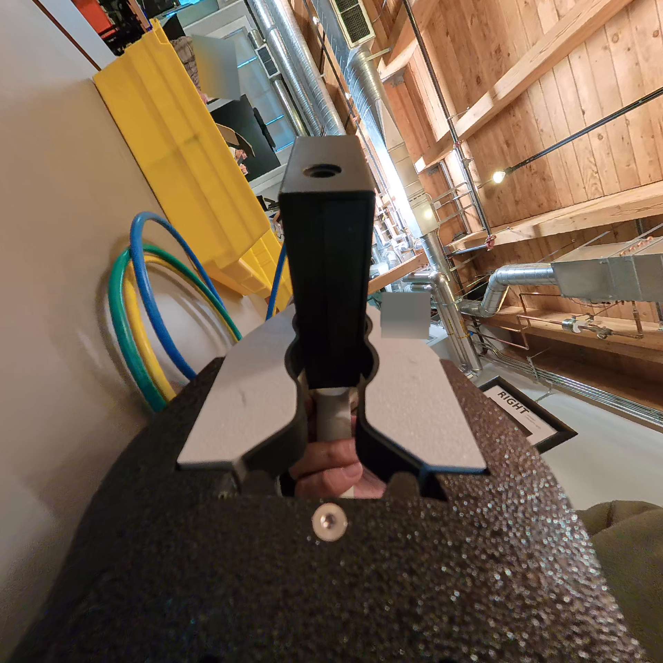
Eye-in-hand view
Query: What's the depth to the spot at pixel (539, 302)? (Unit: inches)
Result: Somewhere near 140.1 in.
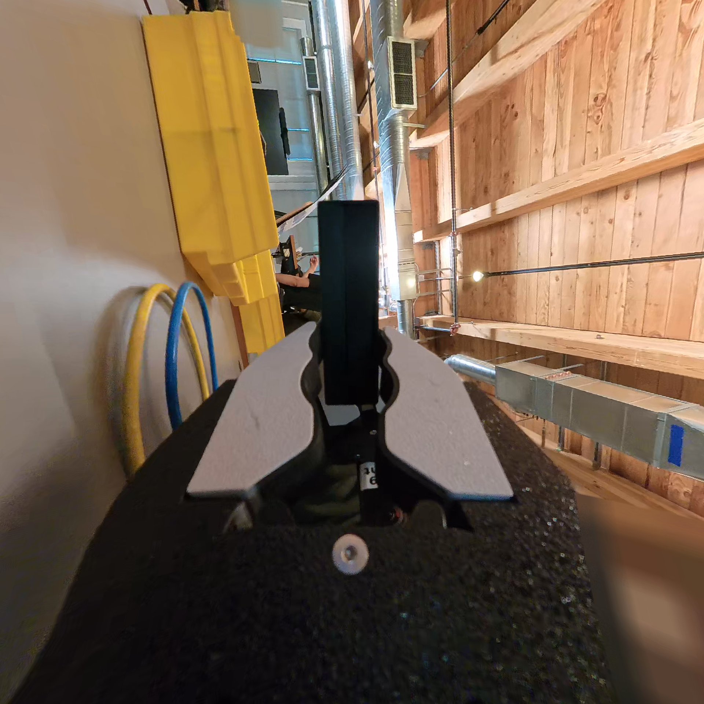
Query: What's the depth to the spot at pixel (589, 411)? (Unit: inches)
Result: Somewhere near 73.8 in.
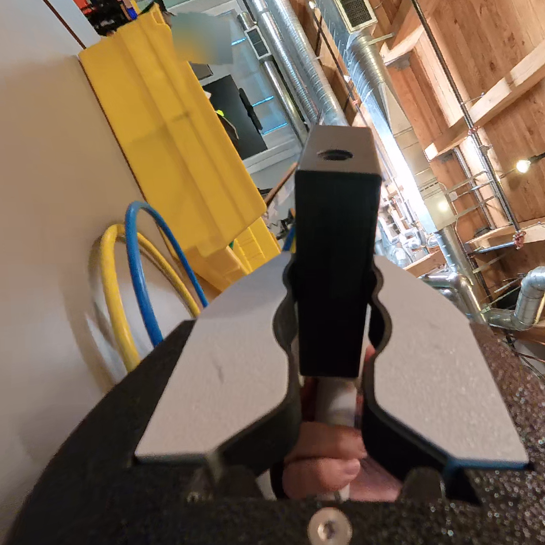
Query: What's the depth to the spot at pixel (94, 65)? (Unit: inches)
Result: Somewhere near 17.2 in.
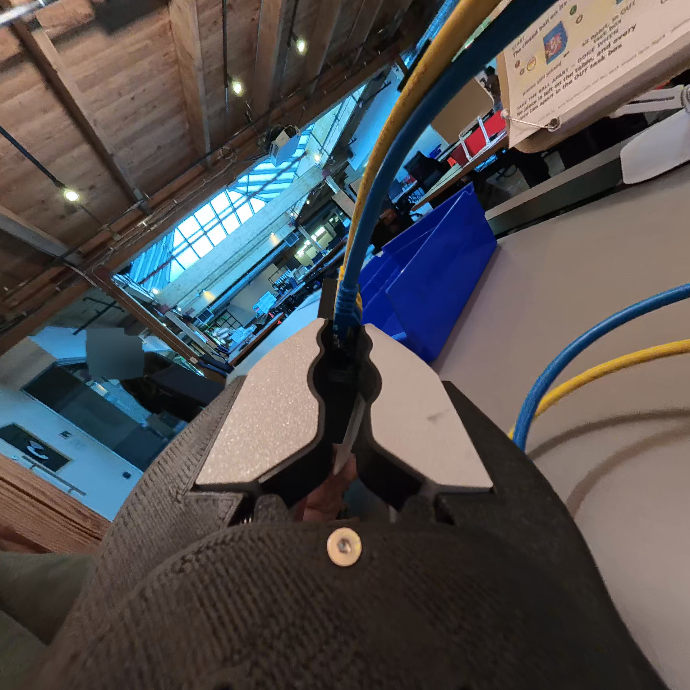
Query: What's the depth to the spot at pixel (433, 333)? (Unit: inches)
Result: Somewhere near 13.1 in.
